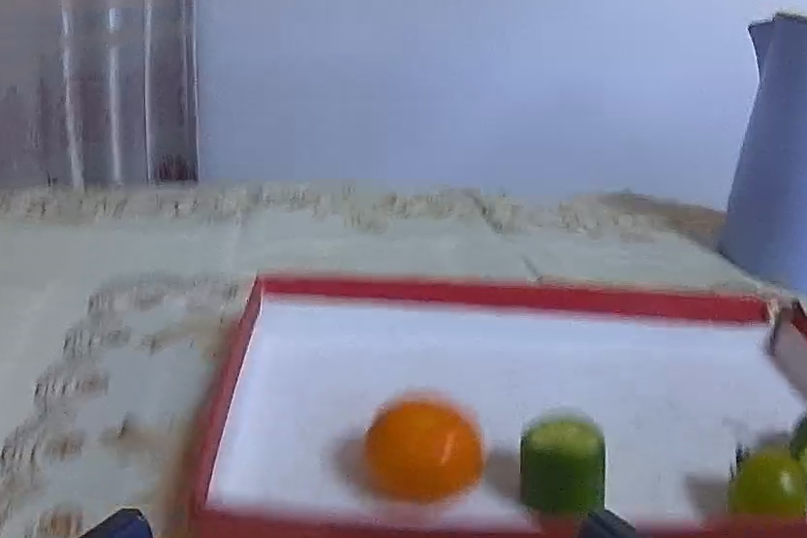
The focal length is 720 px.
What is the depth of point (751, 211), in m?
0.55
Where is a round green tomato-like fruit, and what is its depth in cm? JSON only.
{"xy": [768, 483], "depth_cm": 25.0}
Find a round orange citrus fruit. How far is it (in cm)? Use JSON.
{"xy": [424, 447], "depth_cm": 25.6}
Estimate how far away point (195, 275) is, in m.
0.47
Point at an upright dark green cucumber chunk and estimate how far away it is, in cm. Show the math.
Pixel: (563, 466)
Opposite edges: (519, 466), (605, 466)
Size in pixels = 605 − 519 = 86 px
Actual size ≈ 3.3 cm
Distance = focal length × actual size / size in pixels = 720 × 3.3 / 86 = 27.6 cm
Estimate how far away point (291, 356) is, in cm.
37.1
